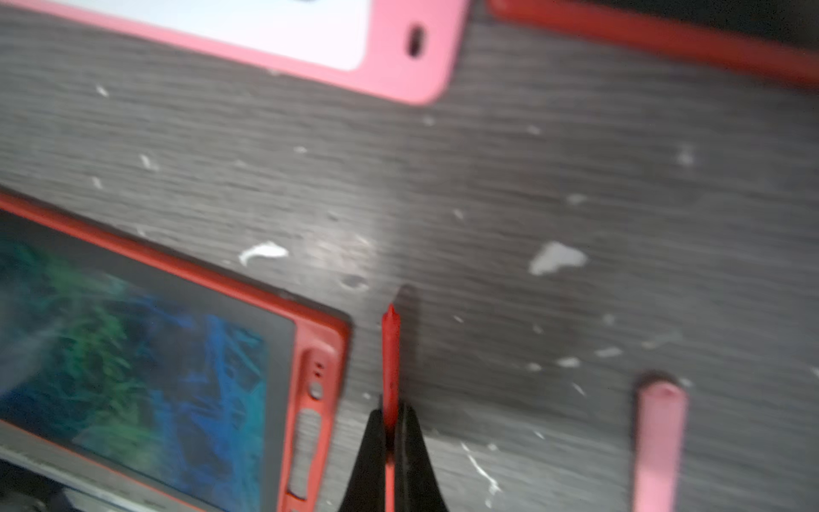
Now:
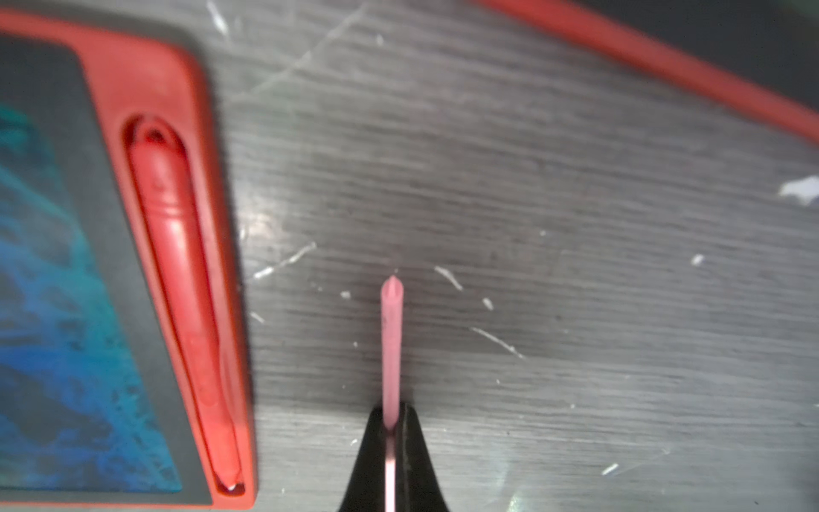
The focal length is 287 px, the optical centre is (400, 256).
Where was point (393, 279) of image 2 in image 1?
moved
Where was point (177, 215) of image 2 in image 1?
moved
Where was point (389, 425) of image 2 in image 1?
on the gripper
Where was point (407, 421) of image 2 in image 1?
on the gripper
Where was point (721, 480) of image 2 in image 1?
out of view
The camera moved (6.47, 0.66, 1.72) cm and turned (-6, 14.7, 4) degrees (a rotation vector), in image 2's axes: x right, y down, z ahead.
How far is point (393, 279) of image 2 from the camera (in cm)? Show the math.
Same point in image 1: it moved, so can't triangulate
Depth ≈ 6.5 cm
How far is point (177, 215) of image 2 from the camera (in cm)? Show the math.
Same point in image 1: it moved, so can't triangulate
Depth ≈ 5.2 cm
